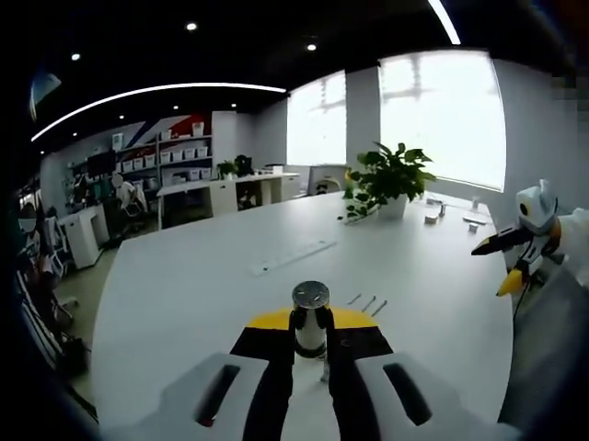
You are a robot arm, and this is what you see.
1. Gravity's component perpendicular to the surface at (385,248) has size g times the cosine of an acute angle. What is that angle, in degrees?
0
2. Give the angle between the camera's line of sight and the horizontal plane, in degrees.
18
